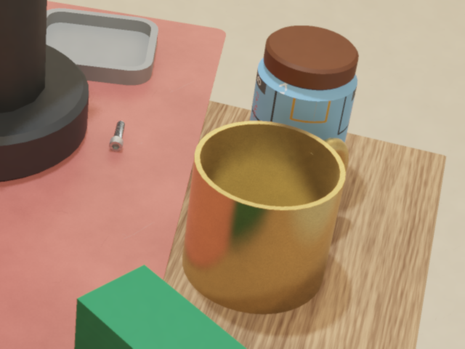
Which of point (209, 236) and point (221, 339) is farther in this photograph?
point (209, 236)

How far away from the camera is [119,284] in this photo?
0.577 metres

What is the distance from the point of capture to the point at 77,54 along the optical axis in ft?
2.813

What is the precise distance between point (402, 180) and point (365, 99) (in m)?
1.846

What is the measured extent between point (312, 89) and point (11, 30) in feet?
0.617

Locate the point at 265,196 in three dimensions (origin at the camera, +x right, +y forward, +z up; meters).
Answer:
(0.021, 0.708, -0.014)

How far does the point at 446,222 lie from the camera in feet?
7.414

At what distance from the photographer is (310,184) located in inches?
27.02

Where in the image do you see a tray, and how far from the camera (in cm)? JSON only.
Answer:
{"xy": [104, 44], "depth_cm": 87.5}

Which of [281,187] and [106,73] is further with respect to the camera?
[106,73]

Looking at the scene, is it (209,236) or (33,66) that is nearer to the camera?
(209,236)

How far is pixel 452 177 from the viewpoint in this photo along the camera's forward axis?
7.856 ft

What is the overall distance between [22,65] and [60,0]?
85.12 inches

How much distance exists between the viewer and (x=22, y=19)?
69.6 centimetres

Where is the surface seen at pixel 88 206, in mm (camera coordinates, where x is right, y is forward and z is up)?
(-91, 714, -20)

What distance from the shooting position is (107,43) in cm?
87.6

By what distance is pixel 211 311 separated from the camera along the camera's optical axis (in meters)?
0.651

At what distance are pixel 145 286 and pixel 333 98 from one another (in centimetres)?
19.2
